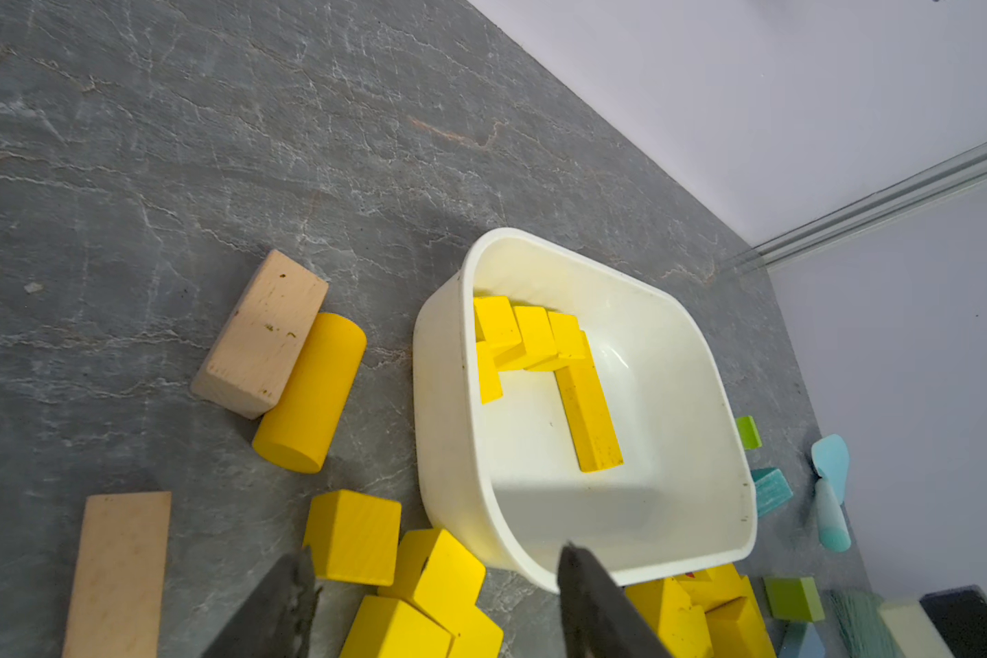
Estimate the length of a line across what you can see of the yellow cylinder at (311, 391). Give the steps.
Physical size: about 2.6 cm
Edge pixels: (287, 382), (344, 405)
Size in the image = sqrt((344 - 287)^2 + (405 - 382)^2) = 61 px
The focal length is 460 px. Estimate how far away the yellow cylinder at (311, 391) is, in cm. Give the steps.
Depth = focal length * physical size / size in the image = 460 * 2.6 / 61 = 19.6 cm
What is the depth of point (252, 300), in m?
0.188
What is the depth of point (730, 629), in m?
0.314
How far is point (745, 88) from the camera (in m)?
0.567
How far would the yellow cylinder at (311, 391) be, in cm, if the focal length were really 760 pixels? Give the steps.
Depth = focal length * physical size / size in the image = 760 * 2.6 / 61 = 32.4 cm
